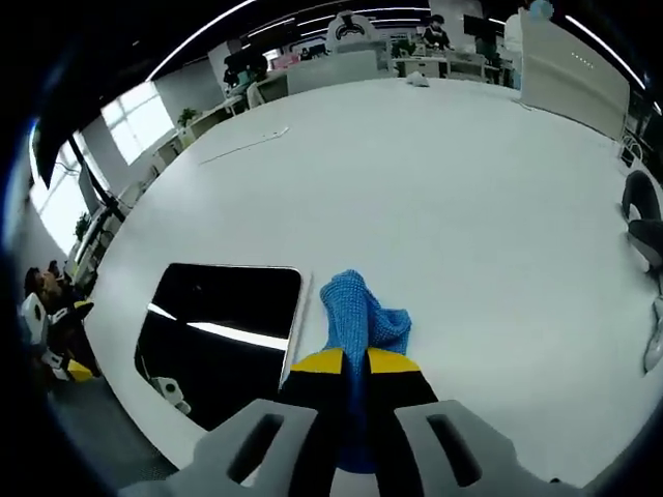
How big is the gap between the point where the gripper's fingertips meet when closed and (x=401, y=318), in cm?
2.9

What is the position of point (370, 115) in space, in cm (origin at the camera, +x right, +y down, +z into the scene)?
(5.8, -29.4, 40.3)

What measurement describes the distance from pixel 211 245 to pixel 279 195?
0.109 m

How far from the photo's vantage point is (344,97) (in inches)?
22.39

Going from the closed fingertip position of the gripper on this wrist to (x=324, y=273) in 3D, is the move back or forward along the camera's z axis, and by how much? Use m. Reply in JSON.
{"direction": "forward", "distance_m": 0.048}

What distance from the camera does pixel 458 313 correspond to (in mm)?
131

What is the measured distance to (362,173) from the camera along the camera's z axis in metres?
0.257

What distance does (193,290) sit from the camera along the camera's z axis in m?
0.191

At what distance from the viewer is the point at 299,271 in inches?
6.97

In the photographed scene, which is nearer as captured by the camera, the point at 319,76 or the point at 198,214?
the point at 198,214

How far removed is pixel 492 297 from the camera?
0.427ft

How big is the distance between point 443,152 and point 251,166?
1.082ft

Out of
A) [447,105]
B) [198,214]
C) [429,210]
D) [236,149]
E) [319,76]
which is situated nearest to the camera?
[429,210]

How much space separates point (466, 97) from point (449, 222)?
56.1 centimetres

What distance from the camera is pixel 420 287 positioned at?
15.1 cm

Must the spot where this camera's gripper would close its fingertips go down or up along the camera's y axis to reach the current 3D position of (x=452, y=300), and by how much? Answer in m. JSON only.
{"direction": "up", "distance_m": 0.020}

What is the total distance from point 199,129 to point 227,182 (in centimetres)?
401.7

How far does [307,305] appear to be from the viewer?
16.0cm

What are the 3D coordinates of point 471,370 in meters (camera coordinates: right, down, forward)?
(0.081, 0.075, 0.106)

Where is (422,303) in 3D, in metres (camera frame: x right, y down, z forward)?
(0.055, 0.037, 0.143)

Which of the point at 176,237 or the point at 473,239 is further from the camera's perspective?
the point at 176,237

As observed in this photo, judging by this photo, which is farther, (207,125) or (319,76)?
(207,125)

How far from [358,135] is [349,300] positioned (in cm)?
31.9

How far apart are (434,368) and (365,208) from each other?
0.157m

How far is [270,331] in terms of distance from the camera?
14.8 centimetres

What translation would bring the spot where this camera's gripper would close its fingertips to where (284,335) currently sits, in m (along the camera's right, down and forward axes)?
(-0.054, 0.005, 0.016)

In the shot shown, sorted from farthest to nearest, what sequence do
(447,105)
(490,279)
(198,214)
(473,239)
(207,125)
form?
1. (207,125)
2. (447,105)
3. (198,214)
4. (473,239)
5. (490,279)
